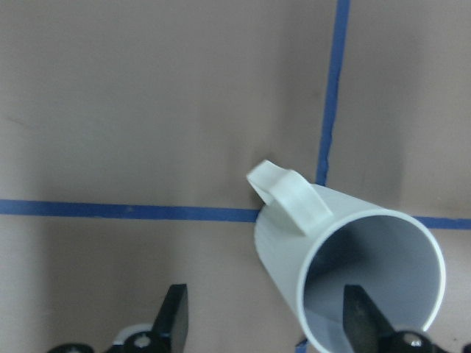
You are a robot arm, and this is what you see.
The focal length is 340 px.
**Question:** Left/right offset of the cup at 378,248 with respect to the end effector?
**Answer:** 0.08 metres to the right

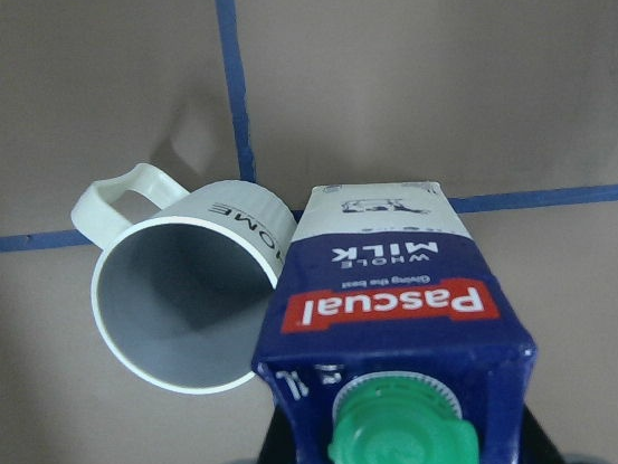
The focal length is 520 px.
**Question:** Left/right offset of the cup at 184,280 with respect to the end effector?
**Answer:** 0.11 metres to the left

